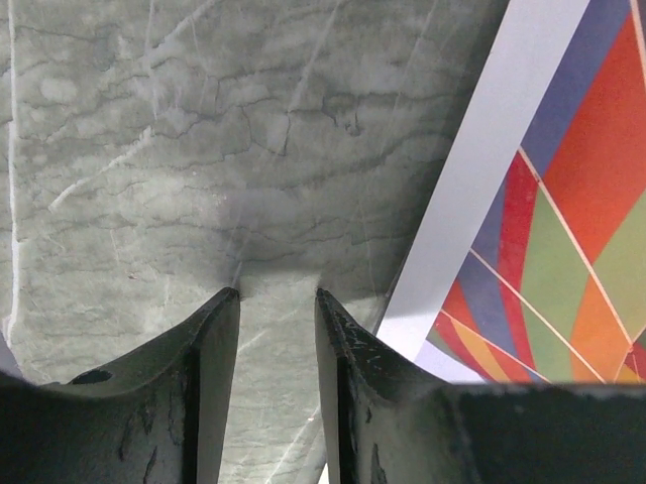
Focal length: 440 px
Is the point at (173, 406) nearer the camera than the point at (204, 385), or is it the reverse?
Looks like the point at (173, 406).
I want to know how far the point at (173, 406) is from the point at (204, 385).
2.3 centimeters or so.
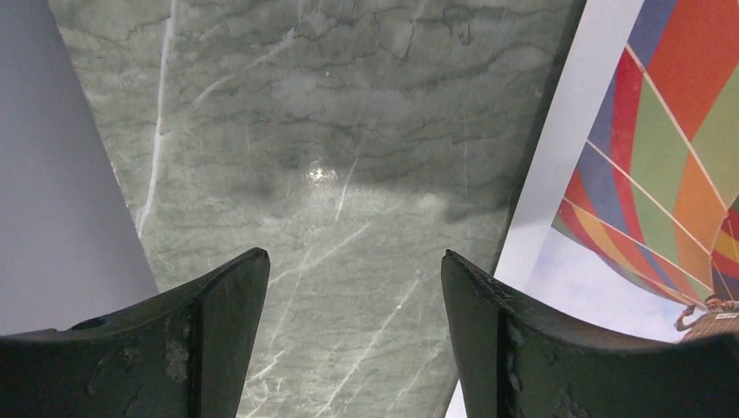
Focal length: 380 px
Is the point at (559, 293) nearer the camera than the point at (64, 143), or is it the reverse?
Looks like the point at (64, 143).
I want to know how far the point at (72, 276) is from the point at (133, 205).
5.4 centimeters or so.
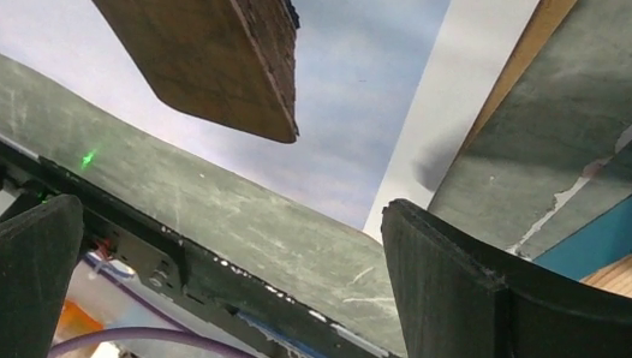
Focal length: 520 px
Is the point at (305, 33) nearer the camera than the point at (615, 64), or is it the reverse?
Looks like the point at (615, 64).
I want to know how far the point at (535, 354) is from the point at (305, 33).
9.8 centimeters or so.
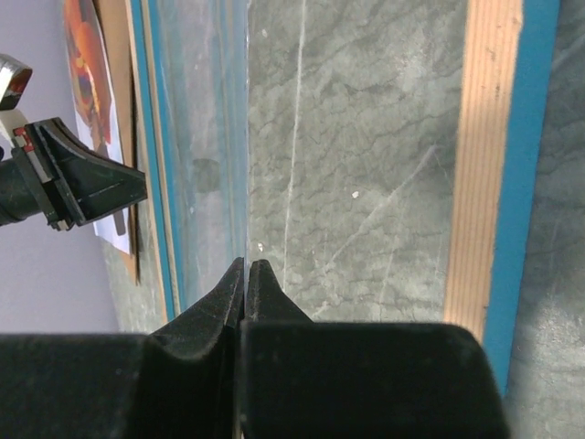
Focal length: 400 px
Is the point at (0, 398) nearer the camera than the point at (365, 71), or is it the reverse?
Looks like the point at (0, 398).
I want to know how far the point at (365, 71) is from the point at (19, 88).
31.9 centimeters or so.
